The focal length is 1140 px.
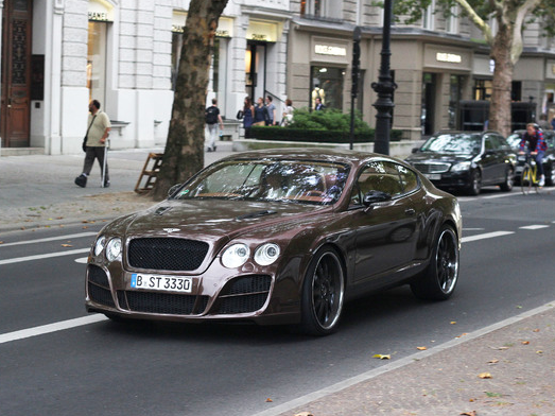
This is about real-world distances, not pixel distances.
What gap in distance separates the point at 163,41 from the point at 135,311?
29862mm

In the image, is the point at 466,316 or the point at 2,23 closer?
the point at 466,316

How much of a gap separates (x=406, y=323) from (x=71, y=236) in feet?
24.6

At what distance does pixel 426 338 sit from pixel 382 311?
1319 millimetres

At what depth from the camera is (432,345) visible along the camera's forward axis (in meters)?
8.80

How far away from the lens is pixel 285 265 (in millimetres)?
8444

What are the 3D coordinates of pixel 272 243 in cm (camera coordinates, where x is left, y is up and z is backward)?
(4, -26, -847)

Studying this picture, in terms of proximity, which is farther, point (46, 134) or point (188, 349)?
point (46, 134)

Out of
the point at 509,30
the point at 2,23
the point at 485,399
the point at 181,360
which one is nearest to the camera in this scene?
the point at 485,399

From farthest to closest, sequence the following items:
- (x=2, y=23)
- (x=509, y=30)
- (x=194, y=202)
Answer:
1. (x=509, y=30)
2. (x=2, y=23)
3. (x=194, y=202)

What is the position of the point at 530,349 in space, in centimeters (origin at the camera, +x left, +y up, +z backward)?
(-183, -103, -830)

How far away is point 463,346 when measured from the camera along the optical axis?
27.5 feet

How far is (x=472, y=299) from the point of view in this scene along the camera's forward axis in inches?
438

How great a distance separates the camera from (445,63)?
55089mm

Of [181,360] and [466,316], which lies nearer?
[181,360]

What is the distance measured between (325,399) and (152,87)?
3117 cm

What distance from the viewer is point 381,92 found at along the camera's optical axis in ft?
86.8

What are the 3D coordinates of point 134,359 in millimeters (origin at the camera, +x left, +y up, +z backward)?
(997, -1052, -7949)

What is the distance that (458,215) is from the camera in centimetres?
1150

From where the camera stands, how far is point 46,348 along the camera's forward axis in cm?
827

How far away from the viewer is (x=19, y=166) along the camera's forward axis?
27.4 m

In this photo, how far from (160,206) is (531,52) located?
197 feet

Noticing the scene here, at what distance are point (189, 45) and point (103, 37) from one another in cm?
1550
